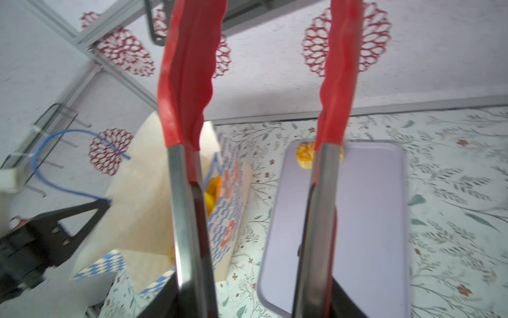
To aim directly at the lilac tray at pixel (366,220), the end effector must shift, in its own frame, down.
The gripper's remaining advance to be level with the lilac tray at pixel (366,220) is 0.207 m.
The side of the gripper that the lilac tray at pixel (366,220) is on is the right.
